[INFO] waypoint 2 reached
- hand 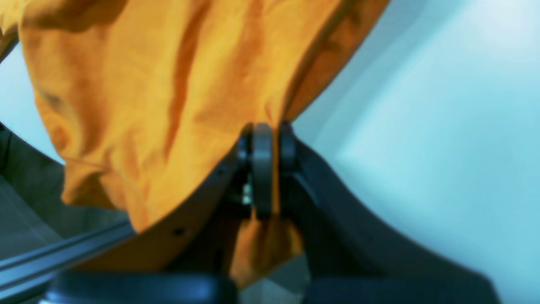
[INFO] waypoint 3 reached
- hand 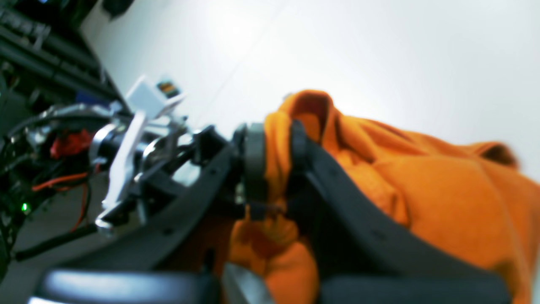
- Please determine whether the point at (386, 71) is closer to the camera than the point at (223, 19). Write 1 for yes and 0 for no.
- 1
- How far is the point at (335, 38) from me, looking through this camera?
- Roughly 256 mm.
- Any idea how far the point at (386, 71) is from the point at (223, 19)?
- Roughly 276 mm in a straight line.
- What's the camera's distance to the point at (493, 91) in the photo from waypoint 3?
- About 174 mm from the camera.
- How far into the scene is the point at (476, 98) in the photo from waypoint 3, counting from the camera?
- The depth is 178 mm.
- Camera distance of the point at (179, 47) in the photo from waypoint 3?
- Looks like 412 mm.
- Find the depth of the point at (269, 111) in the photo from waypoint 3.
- Somewhere near 271 mm.
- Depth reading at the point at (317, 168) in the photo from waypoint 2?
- The depth is 83 mm.
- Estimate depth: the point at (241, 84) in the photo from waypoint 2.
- 132 mm from the camera.
